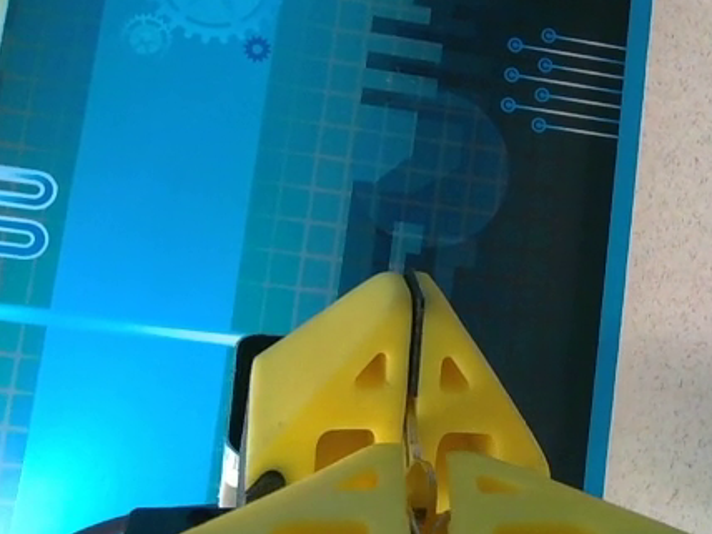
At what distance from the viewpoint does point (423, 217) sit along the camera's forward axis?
0.739 metres

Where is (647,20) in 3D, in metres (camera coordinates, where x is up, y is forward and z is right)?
(0.284, 0.707, 0.335)

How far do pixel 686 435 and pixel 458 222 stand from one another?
0.336 metres

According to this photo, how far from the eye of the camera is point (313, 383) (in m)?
0.105

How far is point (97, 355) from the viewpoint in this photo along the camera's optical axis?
72.5cm

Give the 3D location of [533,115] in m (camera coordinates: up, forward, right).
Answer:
(0.179, 0.746, 0.209)

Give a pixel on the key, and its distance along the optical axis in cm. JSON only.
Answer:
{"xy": [415, 318], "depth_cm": 10.7}

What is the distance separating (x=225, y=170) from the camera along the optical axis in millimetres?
738

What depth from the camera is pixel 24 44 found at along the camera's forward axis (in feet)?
2.428

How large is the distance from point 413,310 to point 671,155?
57.0cm

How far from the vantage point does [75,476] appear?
71.9 cm

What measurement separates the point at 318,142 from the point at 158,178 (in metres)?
0.179

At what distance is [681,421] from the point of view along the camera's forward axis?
51.1cm

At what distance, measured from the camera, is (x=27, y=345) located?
0.724 m

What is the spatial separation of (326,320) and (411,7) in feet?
2.323

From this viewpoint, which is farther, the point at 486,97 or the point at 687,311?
the point at 486,97

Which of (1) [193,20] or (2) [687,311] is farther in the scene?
(1) [193,20]
